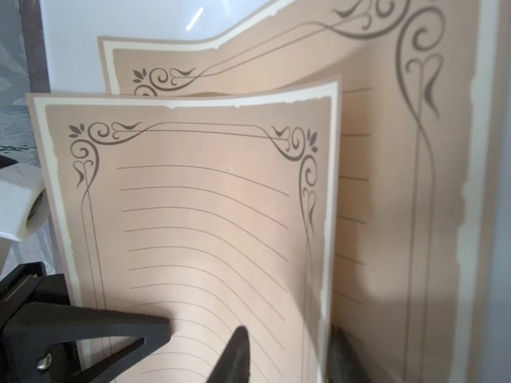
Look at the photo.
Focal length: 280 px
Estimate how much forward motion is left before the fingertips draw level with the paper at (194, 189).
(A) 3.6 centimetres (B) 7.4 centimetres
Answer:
B
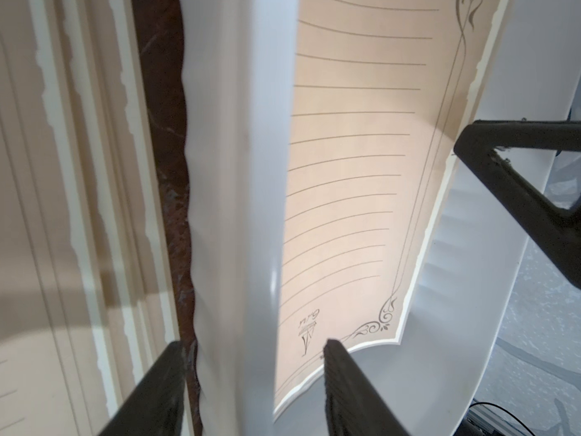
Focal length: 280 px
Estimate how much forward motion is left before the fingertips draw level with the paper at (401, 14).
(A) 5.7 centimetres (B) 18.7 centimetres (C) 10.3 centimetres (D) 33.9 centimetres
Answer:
C
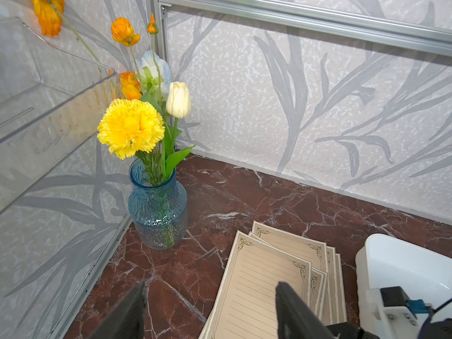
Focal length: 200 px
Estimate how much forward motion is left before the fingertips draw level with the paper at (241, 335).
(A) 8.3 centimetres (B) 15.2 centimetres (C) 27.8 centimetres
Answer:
B
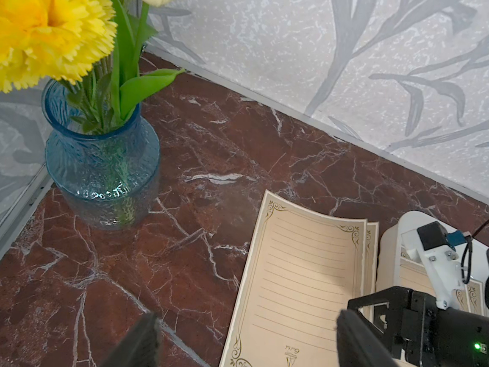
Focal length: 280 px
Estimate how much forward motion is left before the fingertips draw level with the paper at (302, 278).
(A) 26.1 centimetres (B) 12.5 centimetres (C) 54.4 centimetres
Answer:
A
